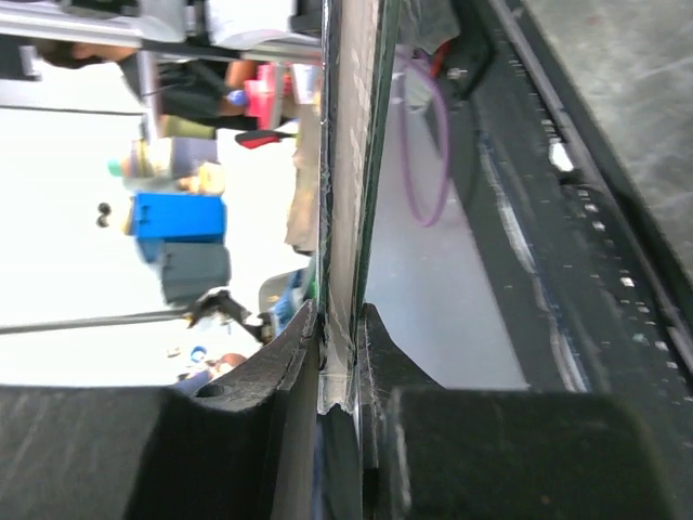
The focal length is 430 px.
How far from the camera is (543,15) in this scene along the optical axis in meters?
0.300

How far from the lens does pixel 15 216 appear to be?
232.2 cm

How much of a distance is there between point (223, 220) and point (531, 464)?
2489 millimetres

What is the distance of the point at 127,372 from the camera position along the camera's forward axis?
2.189 meters

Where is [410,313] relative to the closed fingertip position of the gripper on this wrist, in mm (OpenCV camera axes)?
(73, 49, 366)

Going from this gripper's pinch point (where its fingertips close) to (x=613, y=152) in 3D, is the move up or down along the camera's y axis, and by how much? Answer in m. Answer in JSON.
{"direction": "up", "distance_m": 0.082}

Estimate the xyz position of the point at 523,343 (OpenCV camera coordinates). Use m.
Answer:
(0.130, 0.066, 0.327)

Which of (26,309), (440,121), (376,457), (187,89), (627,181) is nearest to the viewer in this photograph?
(376,457)

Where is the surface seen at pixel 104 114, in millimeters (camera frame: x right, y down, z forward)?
(-1601, -917, 2690)

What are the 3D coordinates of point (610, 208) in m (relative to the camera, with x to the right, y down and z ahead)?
(0.155, -0.030, 0.256)

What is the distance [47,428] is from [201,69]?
1319 mm

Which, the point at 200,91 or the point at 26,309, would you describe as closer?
the point at 200,91

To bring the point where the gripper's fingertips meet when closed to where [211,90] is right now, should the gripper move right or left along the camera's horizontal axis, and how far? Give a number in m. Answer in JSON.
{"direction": "left", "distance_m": 0.409}

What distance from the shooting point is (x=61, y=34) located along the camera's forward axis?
0.603m

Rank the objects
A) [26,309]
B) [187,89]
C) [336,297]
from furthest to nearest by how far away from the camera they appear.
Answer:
[26,309]
[187,89]
[336,297]

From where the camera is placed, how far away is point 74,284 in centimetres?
227.6

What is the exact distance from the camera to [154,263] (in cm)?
241.5

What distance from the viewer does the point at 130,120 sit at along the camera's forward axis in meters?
2.718

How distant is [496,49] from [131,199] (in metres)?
2.391

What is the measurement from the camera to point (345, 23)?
0.084 metres

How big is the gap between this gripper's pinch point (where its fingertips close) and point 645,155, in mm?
201

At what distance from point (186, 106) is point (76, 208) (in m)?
1.681

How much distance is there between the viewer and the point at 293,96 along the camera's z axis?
4.307ft

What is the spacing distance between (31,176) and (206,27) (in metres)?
2.559

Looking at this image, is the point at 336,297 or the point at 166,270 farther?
the point at 166,270

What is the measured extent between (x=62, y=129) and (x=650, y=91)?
10.305ft

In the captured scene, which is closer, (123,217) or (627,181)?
(627,181)
